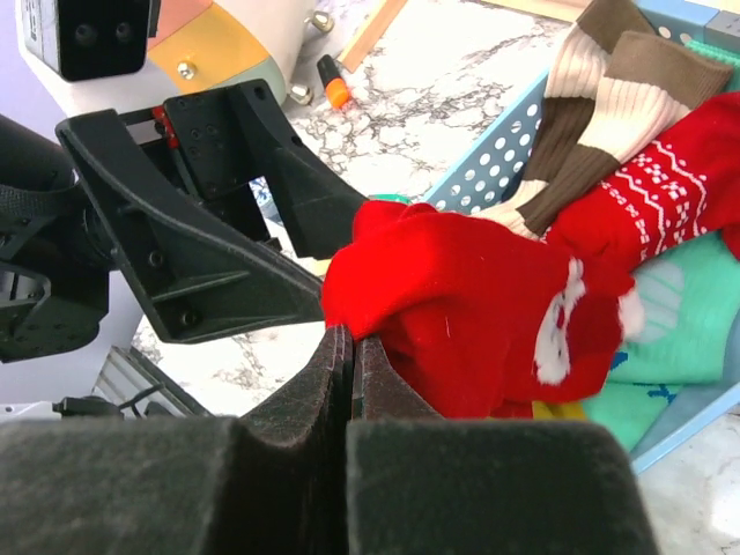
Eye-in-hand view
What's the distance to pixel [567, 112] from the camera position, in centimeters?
30.5 cm.
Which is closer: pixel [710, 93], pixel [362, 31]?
Pixel [710, 93].
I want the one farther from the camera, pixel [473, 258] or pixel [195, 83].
Pixel [195, 83].
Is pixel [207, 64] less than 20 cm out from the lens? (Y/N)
N.
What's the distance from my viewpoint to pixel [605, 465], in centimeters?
3.1 cm.
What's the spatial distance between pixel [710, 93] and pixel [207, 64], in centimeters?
52.7 cm.
